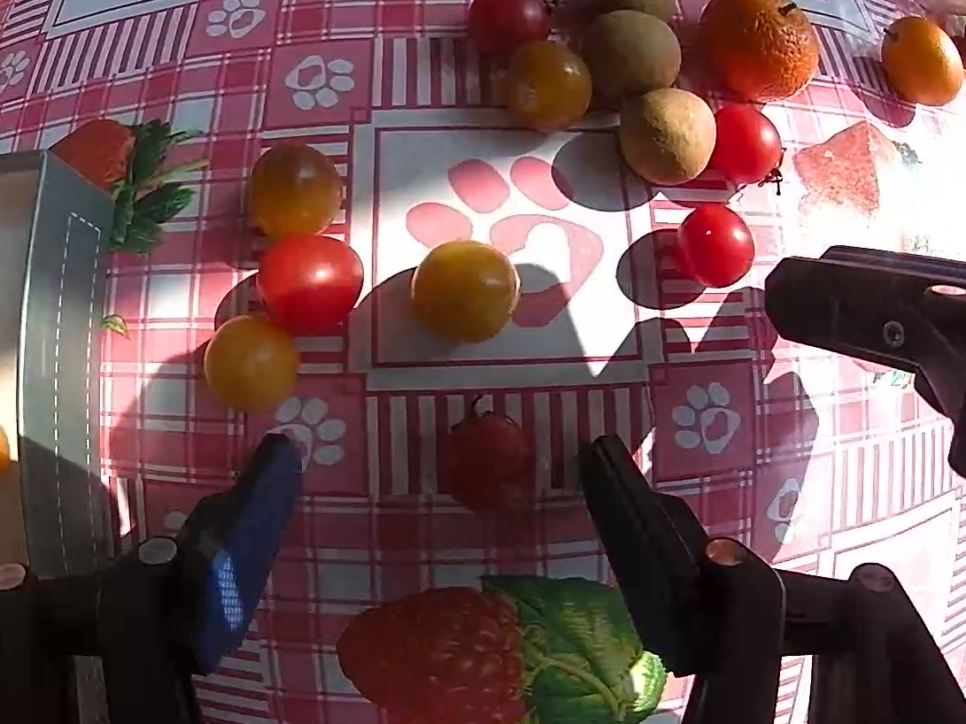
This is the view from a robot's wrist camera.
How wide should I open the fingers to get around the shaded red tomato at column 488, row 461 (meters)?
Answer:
0.022 meters
